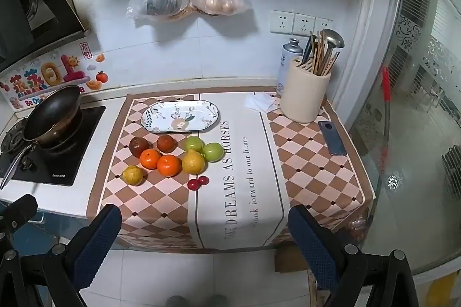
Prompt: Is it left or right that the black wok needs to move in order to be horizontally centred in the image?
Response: Right.

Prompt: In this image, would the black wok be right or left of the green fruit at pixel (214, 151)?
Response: Left.

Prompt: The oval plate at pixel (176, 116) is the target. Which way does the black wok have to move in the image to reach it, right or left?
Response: Right.

